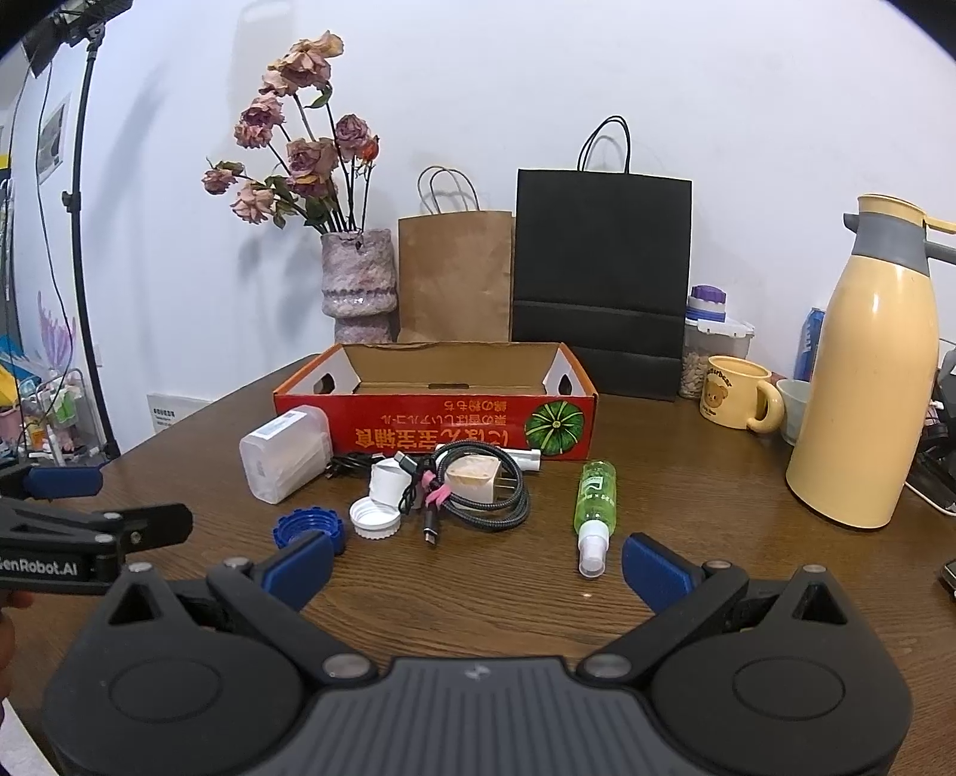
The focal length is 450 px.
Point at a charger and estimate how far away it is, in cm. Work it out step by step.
Position in the image: (478, 484)
Endpoints: (445, 472), (494, 481)
Size in the image = √((494 - 445)² + (481 - 472)²) = 50 px
True size ≈ 4.1 cm
Distance = focal length × true size / size in the image = 450 × 4.1 / 50 = 36.9 cm
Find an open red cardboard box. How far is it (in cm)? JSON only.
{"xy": [437, 418], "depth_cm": 43.2}
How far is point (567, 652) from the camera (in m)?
0.23
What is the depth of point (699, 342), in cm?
58.7
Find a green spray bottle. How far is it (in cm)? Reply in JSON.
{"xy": [593, 507], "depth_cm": 32.3}
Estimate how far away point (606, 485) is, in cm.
34.8
